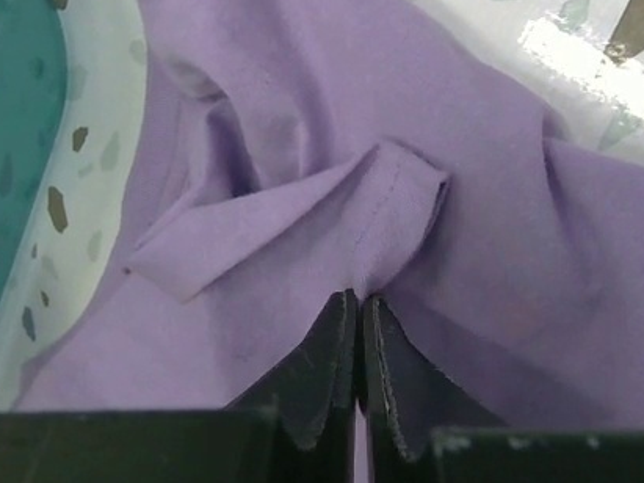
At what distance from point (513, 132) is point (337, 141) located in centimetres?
4.7

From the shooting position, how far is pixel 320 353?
0.103 metres

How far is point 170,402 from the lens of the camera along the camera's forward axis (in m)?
0.214

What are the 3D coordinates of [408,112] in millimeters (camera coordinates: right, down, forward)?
(20, -31, 145)

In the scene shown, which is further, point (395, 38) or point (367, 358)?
point (395, 38)

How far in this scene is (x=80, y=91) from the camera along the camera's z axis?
0.845 ft

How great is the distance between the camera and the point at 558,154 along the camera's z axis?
12.7 centimetres

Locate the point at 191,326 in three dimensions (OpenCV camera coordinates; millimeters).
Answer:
(-42, 28, 204)

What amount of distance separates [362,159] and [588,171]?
0.170ft

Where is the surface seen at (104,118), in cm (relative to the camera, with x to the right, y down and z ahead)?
(-8.6, -4.9, 24.9)

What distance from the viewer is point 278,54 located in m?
0.162

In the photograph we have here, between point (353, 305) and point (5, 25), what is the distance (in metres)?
0.181

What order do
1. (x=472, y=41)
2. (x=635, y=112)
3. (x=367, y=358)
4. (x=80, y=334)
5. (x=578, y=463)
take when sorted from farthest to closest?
(x=80, y=334), (x=472, y=41), (x=635, y=112), (x=367, y=358), (x=578, y=463)

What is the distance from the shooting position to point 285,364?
0.099 meters

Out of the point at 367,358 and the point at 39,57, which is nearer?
the point at 367,358

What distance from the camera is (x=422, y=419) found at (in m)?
0.075

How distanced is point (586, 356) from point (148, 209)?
0.510 ft

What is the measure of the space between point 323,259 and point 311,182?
0.066ft

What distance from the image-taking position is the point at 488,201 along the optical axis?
5.28 inches

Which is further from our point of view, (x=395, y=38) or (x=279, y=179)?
(x=279, y=179)

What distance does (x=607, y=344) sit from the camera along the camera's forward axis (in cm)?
12.5

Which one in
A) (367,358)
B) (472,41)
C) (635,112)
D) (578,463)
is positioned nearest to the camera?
(578,463)

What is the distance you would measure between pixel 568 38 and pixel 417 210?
0.055m
